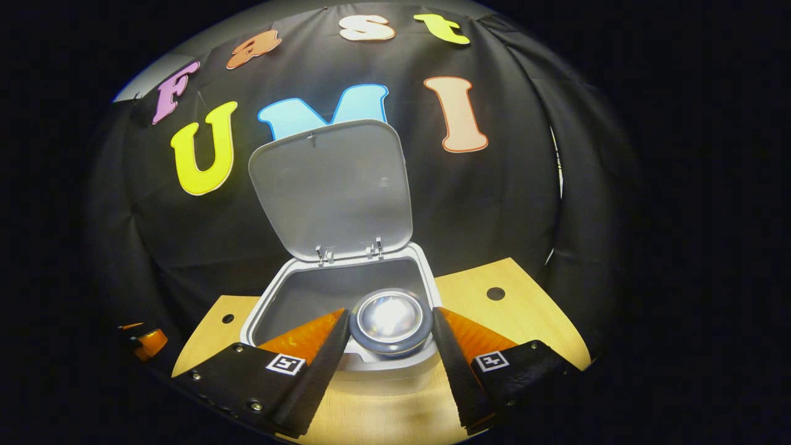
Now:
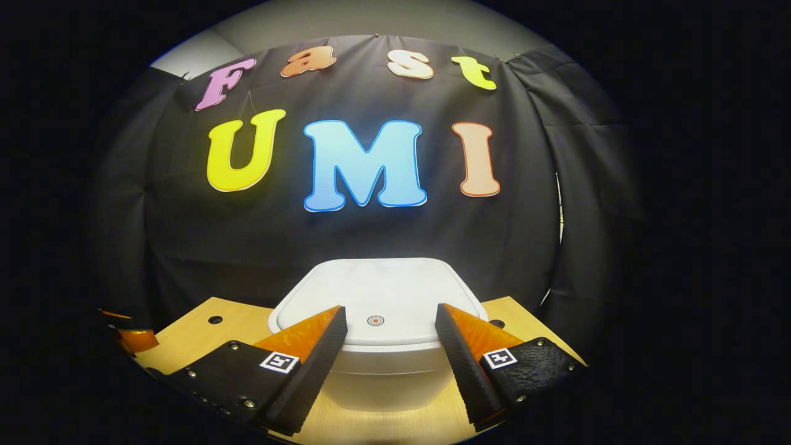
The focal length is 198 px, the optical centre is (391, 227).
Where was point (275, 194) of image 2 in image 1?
[247, 186]
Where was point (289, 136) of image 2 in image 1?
[246, 126]
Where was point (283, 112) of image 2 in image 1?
[235, 104]
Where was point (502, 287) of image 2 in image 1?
[501, 248]
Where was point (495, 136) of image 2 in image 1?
[476, 88]
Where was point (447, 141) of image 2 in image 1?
[420, 98]
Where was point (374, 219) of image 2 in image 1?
hidden
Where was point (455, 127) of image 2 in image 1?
[427, 83]
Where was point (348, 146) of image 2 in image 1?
[307, 122]
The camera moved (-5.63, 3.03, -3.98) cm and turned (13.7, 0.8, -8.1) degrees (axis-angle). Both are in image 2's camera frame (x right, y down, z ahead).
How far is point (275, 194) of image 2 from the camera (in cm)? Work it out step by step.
Match in image 1: (247, 186)
Lens distortion: too large to triangulate
Depth ≈ 48.5 cm
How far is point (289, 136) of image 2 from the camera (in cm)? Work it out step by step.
Match in image 1: (246, 126)
Lens distortion: too large to triangulate
Depth ≈ 46.8 cm
